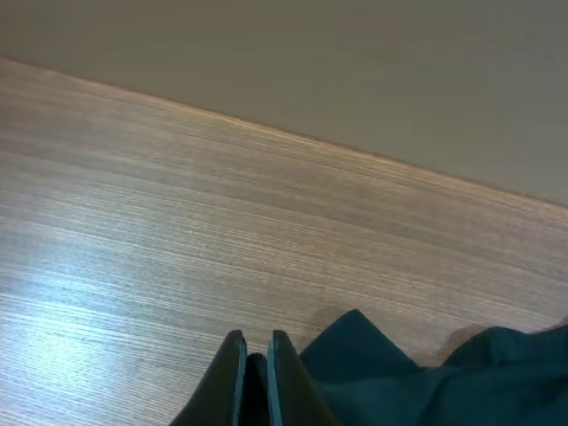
[INFO] closest to lens, the point at <388, 207> or the point at <521, 68>: the point at <521, 68>
